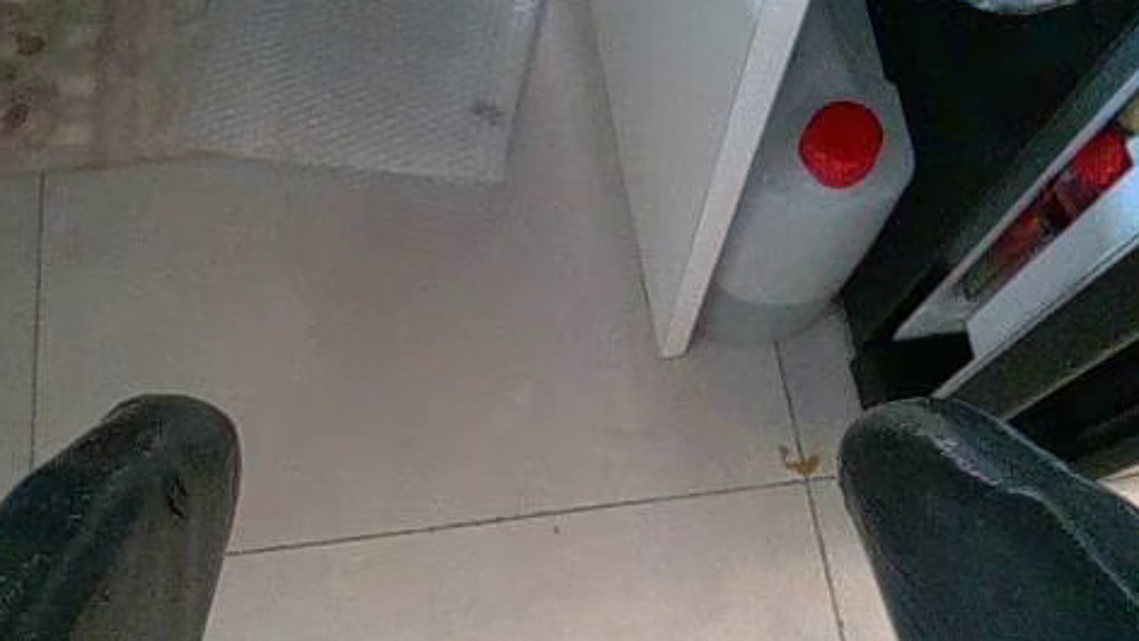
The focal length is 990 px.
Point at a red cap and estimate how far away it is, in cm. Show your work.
Location: (845, 136)
Opposite edges: (812, 174), (872, 114)
Apparent size = √((872 - 812)² + (174 - 114)²) = 85 px
Actual size ≈ 4.2 cm
Depth = focal length × actual size / apparent size = 990 × 4.2 / 85 = 48.9 cm
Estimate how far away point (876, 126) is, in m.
0.512
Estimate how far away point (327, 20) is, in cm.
83.5
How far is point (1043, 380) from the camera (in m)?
0.532
